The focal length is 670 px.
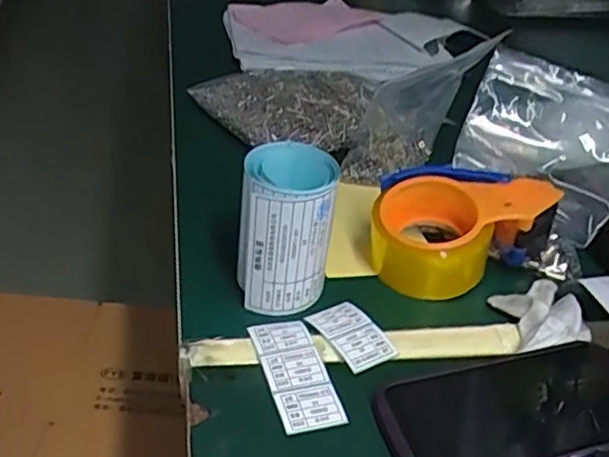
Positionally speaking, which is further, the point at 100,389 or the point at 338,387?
the point at 100,389

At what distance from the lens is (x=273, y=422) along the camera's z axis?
1.344 ft

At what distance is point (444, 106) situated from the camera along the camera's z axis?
68.9 cm

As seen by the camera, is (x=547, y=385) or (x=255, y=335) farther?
(x=547, y=385)

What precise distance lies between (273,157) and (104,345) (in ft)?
1.341

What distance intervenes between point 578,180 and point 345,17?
557 mm

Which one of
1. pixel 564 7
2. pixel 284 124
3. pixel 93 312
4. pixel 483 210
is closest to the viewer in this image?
pixel 483 210

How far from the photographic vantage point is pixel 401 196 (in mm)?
549

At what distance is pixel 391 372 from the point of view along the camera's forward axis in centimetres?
45.6

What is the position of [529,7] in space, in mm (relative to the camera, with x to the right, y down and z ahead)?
(398, -392, 1198)

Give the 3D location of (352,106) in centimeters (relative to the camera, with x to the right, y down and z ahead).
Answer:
(5.4, -13.6, 75.2)

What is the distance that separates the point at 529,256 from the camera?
0.550m

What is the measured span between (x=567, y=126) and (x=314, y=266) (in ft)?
0.927

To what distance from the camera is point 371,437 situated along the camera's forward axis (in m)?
0.409

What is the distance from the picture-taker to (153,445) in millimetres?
670

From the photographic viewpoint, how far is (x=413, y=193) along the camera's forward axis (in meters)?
0.549

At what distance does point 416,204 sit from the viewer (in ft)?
1.815

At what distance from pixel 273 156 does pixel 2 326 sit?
507 mm

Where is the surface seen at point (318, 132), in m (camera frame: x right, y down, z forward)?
(0.014, -0.100, 0.700)

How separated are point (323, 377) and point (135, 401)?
14.30 inches

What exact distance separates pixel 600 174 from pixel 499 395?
0.864 feet

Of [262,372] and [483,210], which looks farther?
[483,210]

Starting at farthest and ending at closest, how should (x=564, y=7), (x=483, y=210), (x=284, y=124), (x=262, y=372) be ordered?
(x=564, y=7) > (x=284, y=124) > (x=483, y=210) > (x=262, y=372)
